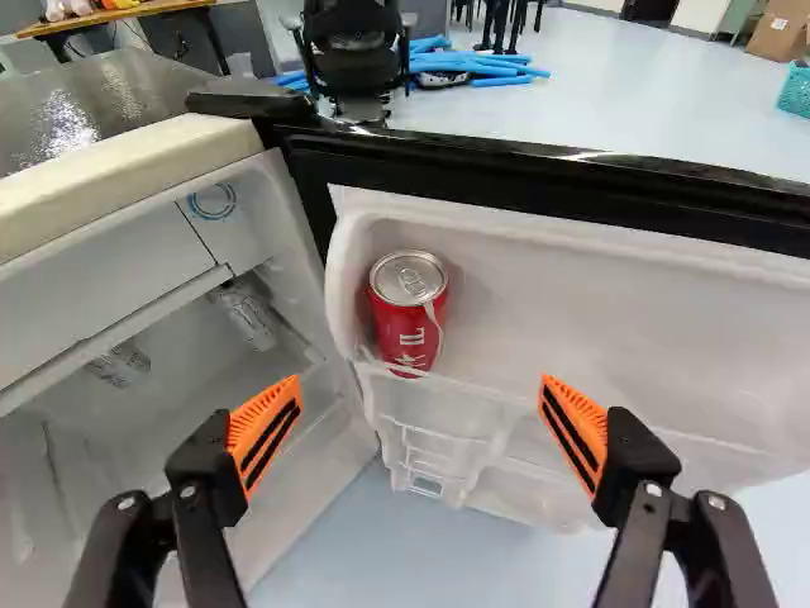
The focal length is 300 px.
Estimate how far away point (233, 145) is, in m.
0.193
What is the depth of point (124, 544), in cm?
8.7
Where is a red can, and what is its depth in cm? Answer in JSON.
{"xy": [409, 318], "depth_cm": 20.2}
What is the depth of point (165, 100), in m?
0.226
